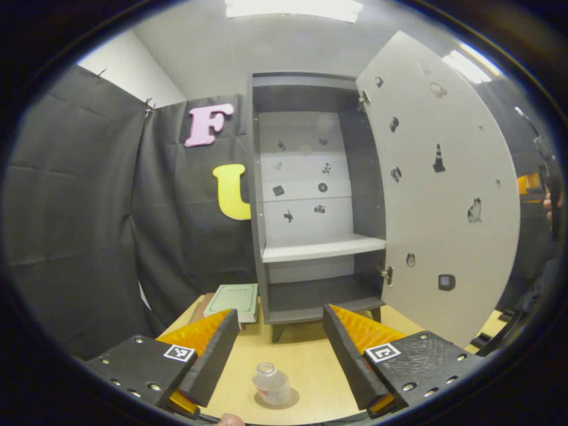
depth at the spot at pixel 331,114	790 millimeters
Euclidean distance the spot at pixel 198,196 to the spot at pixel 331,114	827 millimeters
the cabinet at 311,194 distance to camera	771 millimeters
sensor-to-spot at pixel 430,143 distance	270 millimeters
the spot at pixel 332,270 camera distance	746 millimeters
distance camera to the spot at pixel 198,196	918 millimeters
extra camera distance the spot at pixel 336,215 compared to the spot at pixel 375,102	348 millimeters
